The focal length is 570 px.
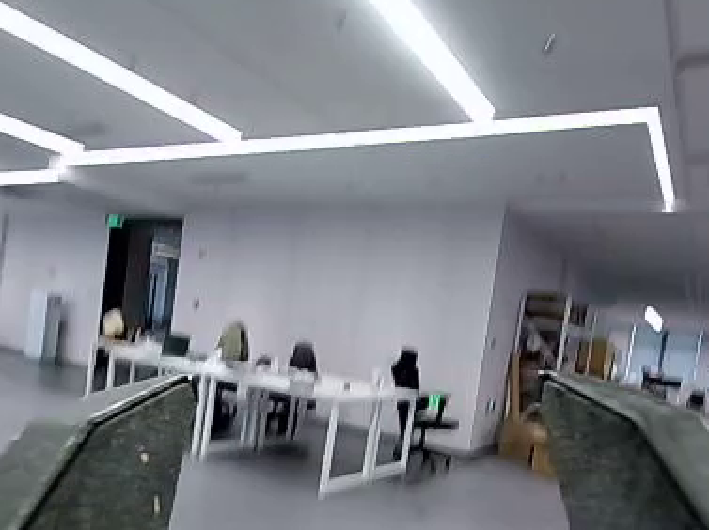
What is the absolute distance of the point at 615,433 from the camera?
0.069m

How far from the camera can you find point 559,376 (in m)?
0.089

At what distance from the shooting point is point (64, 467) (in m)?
0.062

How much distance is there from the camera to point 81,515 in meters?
0.063

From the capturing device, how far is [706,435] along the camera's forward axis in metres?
0.063

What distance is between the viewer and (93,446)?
0.066 metres

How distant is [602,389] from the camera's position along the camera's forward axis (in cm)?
7.6

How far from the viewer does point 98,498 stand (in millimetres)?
66

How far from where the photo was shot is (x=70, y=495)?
0.062 m
